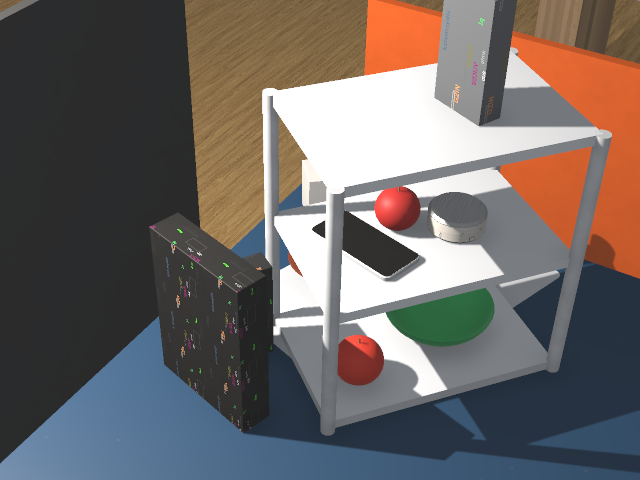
Of the box at x=212, y=320 and the spot at pixel x=624, y=163, the one farther from the camera is the spot at pixel x=624, y=163.
In camera coordinates, the can at x=457, y=217 has a depth of 1.43 m.
The range from the camera to the phone at x=371, y=248 is 1.41 m.
